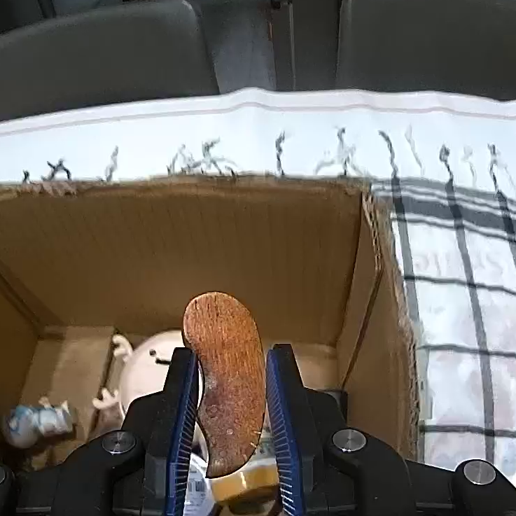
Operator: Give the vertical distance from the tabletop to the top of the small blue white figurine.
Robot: It reaches 3.2 cm.
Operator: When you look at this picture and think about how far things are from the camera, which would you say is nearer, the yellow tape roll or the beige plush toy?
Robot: the yellow tape roll
